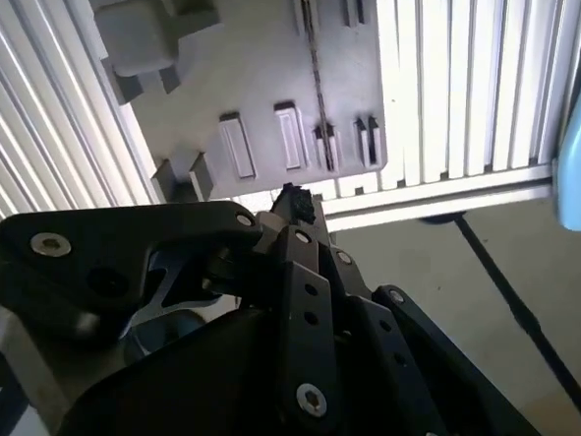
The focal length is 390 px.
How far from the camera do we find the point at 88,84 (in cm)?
32.2

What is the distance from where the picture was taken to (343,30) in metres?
0.29

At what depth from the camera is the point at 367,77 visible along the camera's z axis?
0.31 meters

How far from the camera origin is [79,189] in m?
0.37

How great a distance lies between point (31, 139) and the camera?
1.138ft

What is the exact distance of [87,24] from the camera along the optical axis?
0.981 ft

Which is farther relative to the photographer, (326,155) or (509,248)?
(509,248)

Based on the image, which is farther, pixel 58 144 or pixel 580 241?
pixel 580 241

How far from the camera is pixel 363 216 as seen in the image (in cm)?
38.5

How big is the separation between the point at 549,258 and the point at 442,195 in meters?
1.31

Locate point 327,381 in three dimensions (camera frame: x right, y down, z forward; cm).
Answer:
(0.7, 2.9, 6.7)

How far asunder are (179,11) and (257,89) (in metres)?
0.08

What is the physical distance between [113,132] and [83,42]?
73 mm

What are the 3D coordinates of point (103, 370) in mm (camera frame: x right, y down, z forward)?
(-32, 26, 65)

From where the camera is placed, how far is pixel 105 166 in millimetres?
362

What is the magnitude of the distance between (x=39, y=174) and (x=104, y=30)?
0.25 m

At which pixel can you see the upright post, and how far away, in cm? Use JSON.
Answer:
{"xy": [143, 30], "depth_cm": 17.1}

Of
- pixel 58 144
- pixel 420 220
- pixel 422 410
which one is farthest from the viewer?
pixel 420 220
